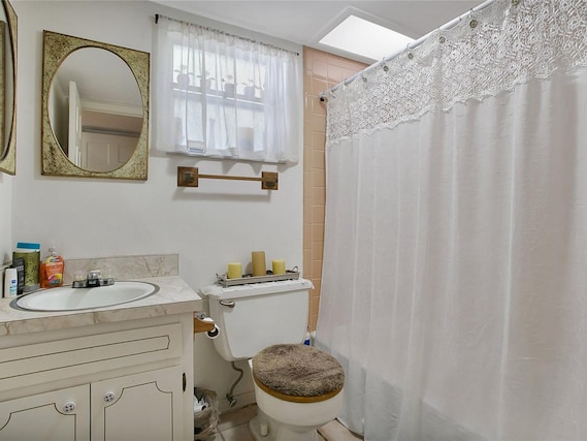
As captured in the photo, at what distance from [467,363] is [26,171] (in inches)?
75.4

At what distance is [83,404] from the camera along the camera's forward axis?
1.11 meters

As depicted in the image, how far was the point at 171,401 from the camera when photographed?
4.05 feet

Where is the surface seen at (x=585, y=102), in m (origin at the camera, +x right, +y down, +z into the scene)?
(0.81, -0.33, 0.90)

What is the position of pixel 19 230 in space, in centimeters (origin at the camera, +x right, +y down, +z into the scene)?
(-114, 4, 145)

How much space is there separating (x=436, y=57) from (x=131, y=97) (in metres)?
1.39

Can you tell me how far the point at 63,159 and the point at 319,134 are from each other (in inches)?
52.7

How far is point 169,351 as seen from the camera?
1.22m

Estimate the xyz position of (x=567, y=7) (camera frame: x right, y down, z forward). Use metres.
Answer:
(0.78, -0.61, 0.93)

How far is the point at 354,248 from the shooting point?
5.92ft

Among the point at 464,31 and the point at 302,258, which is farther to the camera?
the point at 302,258

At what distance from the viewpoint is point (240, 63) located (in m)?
1.86

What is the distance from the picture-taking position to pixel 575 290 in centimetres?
91

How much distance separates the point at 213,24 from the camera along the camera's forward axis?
1819mm

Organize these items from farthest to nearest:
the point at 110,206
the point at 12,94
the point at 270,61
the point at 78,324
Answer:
the point at 270,61 → the point at 110,206 → the point at 12,94 → the point at 78,324

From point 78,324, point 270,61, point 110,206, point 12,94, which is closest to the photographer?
point 78,324

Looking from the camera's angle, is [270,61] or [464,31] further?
[270,61]

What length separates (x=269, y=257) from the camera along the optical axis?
6.52 ft

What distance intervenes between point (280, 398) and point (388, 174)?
107 centimetres

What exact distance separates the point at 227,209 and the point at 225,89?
64 centimetres

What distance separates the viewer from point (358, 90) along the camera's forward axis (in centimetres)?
181

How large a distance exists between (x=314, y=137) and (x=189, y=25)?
89 cm

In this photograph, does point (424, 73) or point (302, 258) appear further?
point (302, 258)
